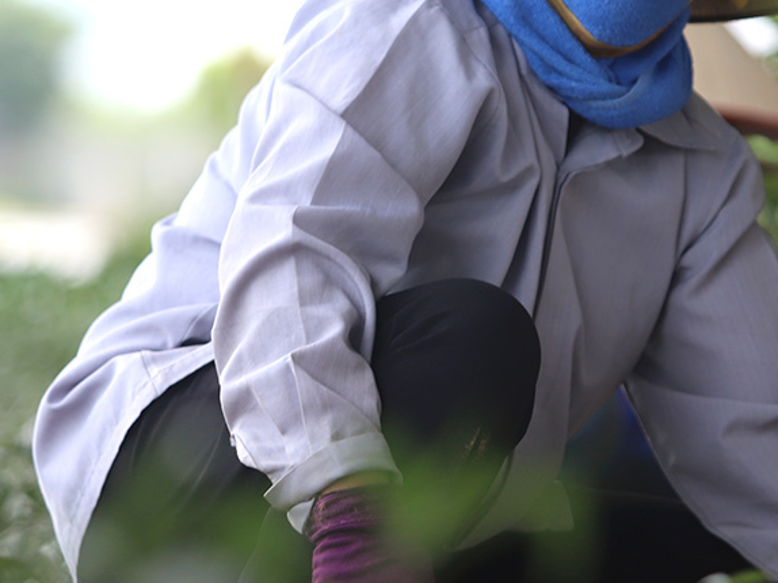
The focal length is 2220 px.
**Find the distance between the dark trousers and the camera.**
around 179 centimetres

